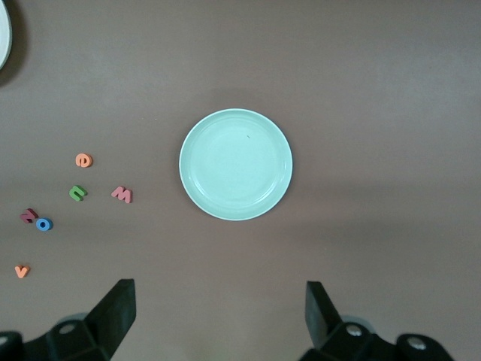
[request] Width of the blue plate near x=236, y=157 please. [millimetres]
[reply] 198
